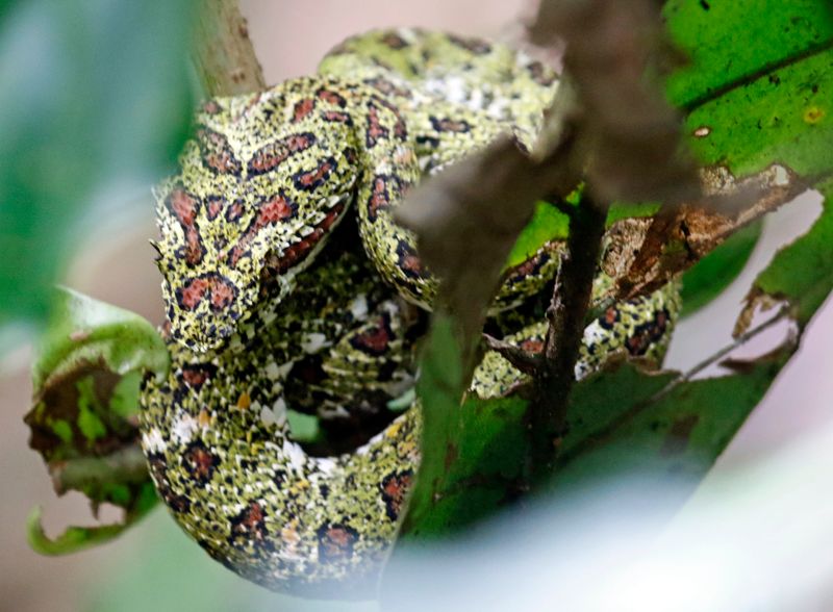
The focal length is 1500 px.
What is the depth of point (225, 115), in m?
0.278
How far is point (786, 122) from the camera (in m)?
0.212
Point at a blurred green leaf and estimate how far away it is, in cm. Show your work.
Pixel: (92, 412)
Opposite edges: (87, 545), (96, 302)
Span in pixels = sqrt((96 - 87)^2 + (545 - 302)^2) = 243 px
Actual span ≈ 4.5 cm
Depth = focal length * actual span / span in pixels = 1500 * 4.5 / 243 = 27.8 cm
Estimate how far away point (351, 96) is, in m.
0.285
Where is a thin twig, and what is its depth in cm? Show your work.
Pixel: (565, 334)
Opposite edges: (534, 478), (590, 199)
Span in pixels = sqrt((590 - 534)^2 + (478 - 199)^2) = 285 px
Actual span ≈ 4.0 cm
Depth = focal length * actual span / span in pixels = 1500 * 4.0 / 285 = 21.1 cm
